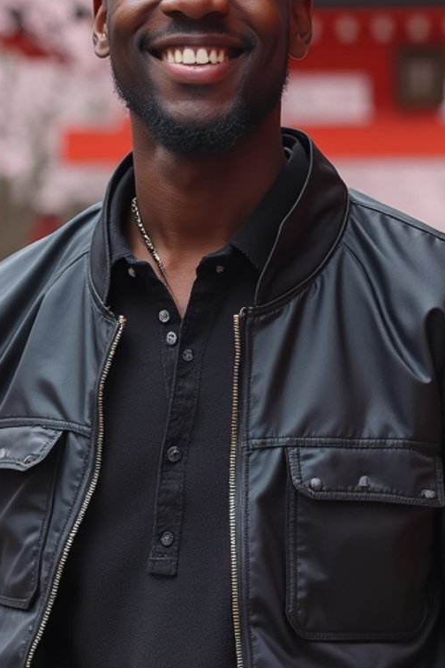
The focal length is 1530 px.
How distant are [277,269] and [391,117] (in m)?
8.23

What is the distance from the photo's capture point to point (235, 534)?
5.22ft

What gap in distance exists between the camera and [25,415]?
1.76 m

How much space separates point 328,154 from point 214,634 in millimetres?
8163

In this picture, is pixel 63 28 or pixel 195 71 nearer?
pixel 195 71

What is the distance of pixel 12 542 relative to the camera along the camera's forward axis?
5.70 feet

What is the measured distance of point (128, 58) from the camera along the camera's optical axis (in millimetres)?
1736

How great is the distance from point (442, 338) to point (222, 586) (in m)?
0.35

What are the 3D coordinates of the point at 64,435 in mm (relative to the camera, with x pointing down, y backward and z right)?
(113, -1725, -176)

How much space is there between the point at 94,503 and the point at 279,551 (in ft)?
0.75

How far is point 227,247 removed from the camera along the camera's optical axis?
1721 mm

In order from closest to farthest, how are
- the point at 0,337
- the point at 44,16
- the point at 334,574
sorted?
the point at 334,574, the point at 0,337, the point at 44,16

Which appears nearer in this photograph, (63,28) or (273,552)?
(273,552)

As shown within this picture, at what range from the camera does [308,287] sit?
67.3 inches

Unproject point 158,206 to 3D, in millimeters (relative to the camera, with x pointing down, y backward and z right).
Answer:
(-152, -1809, -76)

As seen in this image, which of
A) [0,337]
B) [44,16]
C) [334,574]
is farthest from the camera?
[44,16]

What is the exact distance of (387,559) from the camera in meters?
1.58

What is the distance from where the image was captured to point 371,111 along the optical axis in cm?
987

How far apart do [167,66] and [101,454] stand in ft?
1.44

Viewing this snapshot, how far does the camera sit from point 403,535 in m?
1.59

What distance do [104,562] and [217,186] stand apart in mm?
443

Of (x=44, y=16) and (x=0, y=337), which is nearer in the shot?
(x=0, y=337)

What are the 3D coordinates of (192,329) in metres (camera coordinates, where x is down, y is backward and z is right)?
(-0.01, -1.72, -0.03)
